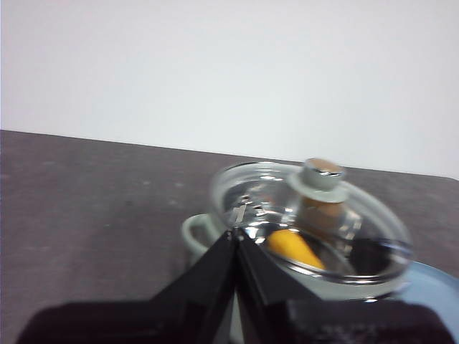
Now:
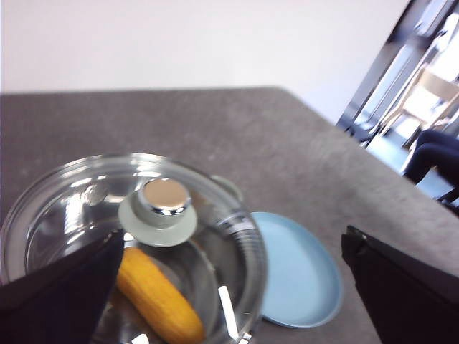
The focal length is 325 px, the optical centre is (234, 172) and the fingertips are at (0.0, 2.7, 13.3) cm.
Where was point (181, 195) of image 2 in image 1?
[338, 169]
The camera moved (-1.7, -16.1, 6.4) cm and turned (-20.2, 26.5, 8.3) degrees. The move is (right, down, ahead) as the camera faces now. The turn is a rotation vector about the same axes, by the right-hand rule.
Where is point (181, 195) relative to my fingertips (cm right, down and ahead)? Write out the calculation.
Same point in image 1: (338, 169)
Lens distortion: small
Without the rotation = (338, 169) rotated by (20.2, -26.5, -8.3) degrees = (174, 45)
Parallax in y = 45 − 195 = -150 px
Pixels from centre = 45 − 172 = -127 px
Depth = (focal length × move down − pixels from centre × move ahead) / parallax = (325 × (-16.1) − (-127) × 6.4) / (-150) = (-5232.5 − (-812.8)) / (-150) = -4419.7 / (-150) = 29.5 cm
Right of the camera = (x − centre x) × depth / focal length = (181 − 234) × 29.5 / 325 = -4.8 cm
Down from the camera = (y − centre y) × depth / focal length = (195 − 172) × 29.5 / 325 = 2.1 cm
Offset = (right, down, depth) − fingertips = (-4.8, 2.1, 29.5) − (0.0, 2.7, 13.3) = (-4.8, -0.6, 16.2) cm
Would the fingertips close on that exact spot? no
